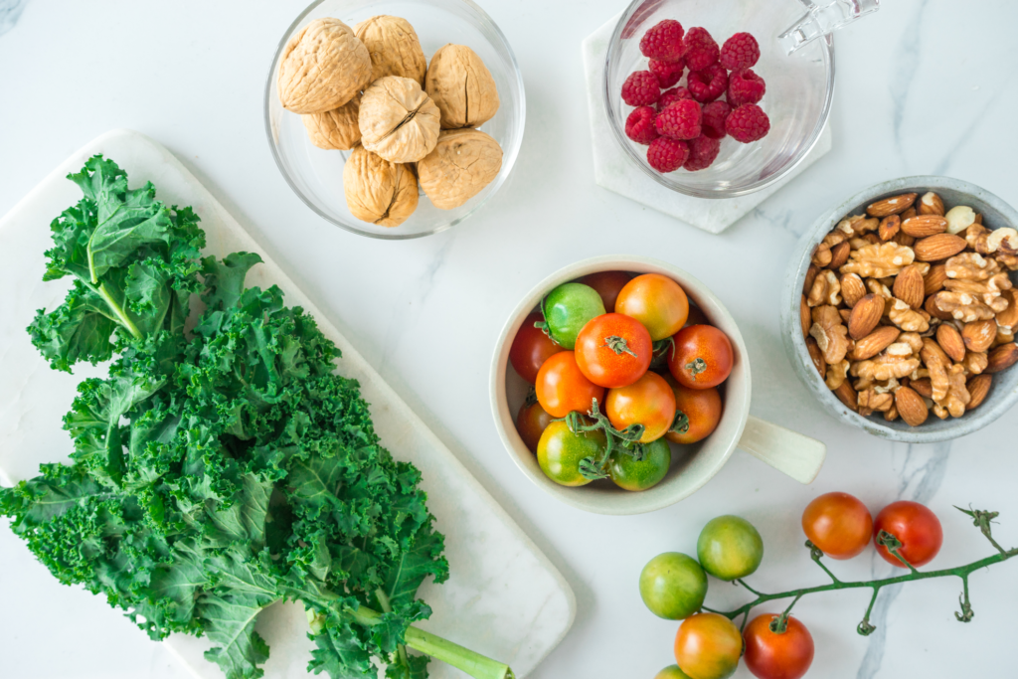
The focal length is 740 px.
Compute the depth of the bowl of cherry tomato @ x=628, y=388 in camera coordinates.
Approx. 29.3 centimetres
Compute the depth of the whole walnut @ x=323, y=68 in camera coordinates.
Approx. 29.7 centimetres
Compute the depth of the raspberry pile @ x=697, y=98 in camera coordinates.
Approx. 32.3 centimetres
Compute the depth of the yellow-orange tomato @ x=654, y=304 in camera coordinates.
Approx. 29.5 centimetres
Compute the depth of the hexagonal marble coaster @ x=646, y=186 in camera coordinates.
Approx. 35.7 centimetres
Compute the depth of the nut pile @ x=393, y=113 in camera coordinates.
Approx. 29.7 centimetres
